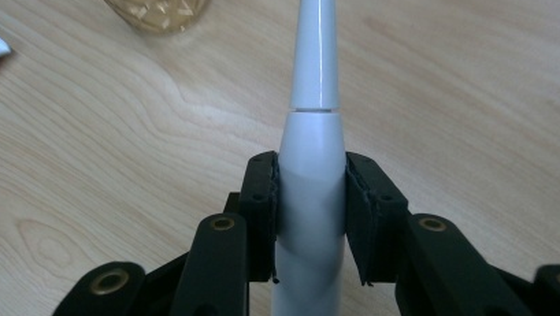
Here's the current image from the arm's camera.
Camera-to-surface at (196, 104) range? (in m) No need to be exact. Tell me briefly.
The surface at (196, 104) sits about 0.19 metres away.
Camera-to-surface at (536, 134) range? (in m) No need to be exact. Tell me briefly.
The surface at (536, 134) sits about 0.16 metres away.
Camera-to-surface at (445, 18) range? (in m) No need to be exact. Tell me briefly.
The surface at (445, 18) sits about 0.19 metres away.
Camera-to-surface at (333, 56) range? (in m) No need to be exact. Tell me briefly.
The surface at (333, 56) sits about 0.09 metres away.
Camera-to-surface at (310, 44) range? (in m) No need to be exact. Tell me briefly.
The surface at (310, 44) sits about 0.09 metres away.
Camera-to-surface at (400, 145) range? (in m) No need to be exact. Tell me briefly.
The surface at (400, 145) sits about 0.17 metres away.
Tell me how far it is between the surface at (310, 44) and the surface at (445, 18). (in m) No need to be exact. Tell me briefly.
The distance is about 0.14 metres.
